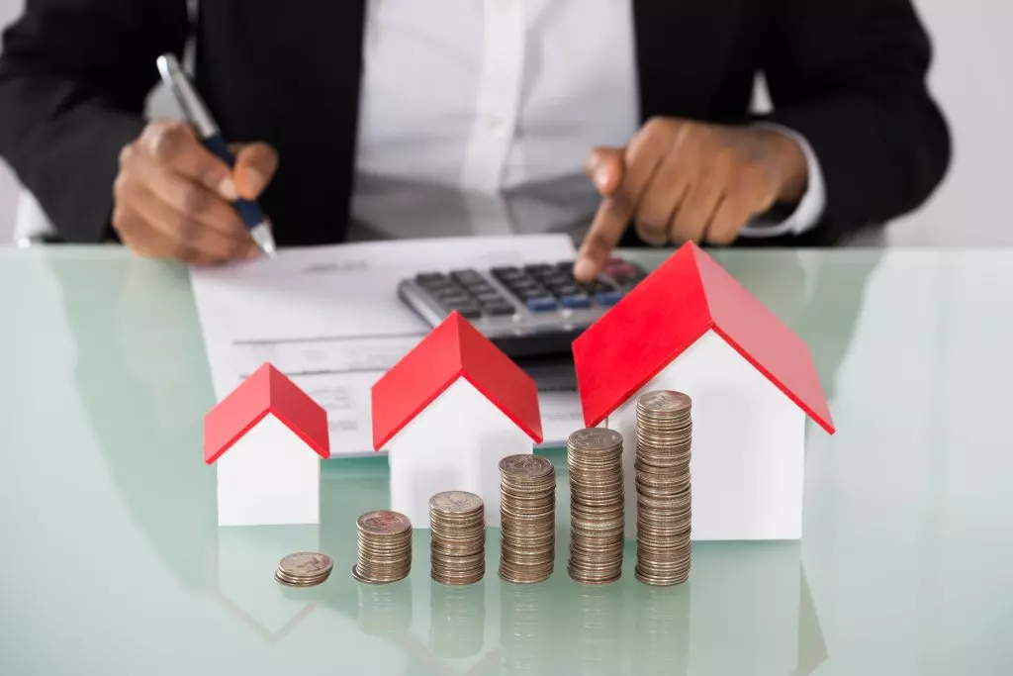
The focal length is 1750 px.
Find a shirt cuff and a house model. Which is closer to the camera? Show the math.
Shirt cuff: at (805, 204), depth ≈ 124.0 cm
House model: at (721, 389), depth ≈ 76.1 cm
Compare the depths: 76.1 < 124.0
Closer to the camera: house model
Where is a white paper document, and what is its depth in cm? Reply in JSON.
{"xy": [351, 324], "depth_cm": 100.1}
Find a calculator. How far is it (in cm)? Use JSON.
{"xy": [521, 301], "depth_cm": 99.1}
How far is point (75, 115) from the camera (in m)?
1.205
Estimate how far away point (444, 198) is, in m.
1.320
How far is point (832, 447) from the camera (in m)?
0.853
